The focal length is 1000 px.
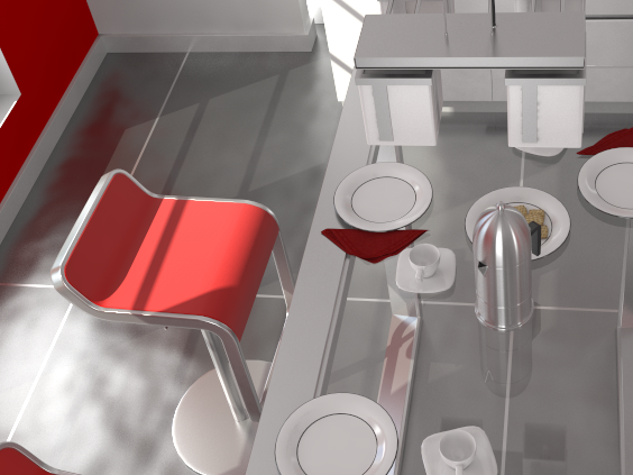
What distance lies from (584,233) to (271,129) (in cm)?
213

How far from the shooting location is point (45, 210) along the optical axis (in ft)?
12.6

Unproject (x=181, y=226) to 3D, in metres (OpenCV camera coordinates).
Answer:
(-0.35, -0.03, 2.58)

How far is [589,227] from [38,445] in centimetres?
188

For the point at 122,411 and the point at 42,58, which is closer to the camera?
the point at 122,411

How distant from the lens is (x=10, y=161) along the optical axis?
3817mm

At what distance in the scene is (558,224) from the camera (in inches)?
79.4

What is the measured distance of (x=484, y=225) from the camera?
172 cm

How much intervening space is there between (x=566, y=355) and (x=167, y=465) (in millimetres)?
1531

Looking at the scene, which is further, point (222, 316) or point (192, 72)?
point (192, 72)

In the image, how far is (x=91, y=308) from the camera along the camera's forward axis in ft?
7.94

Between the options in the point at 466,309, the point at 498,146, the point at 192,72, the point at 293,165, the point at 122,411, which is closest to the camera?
the point at 466,309

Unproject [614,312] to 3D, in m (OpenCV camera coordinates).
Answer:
(0.56, 0.14, 1.85)

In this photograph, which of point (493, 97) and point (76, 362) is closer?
point (493, 97)

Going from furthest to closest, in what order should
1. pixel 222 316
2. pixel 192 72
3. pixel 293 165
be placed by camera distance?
pixel 192 72
pixel 293 165
pixel 222 316

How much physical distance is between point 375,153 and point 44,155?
2.14 m

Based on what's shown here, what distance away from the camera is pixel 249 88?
4174 mm

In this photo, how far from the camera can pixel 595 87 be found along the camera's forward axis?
7.58 feet

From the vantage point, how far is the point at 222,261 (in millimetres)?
2471

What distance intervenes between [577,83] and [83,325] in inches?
96.9

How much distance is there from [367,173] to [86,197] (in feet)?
6.29

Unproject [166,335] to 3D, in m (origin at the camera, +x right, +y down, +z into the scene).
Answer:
(-0.49, 0.32, 3.31)

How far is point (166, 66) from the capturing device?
14.3 ft
